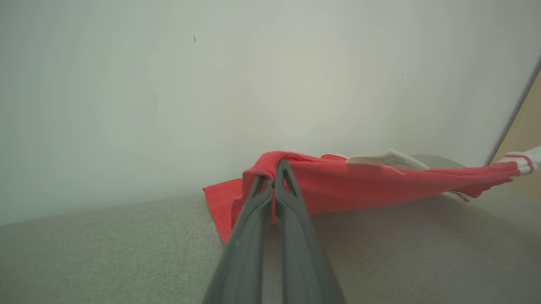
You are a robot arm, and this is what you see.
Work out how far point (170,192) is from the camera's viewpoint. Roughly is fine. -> About 19 inches.
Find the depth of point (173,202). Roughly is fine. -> It's 14 inches away.
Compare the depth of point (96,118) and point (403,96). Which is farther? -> It would be point (403,96).
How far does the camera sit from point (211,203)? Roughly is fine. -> Estimated at 14 inches.
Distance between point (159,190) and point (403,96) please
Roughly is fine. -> roughly 29 inches
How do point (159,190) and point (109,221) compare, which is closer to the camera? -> Point (109,221), I think.
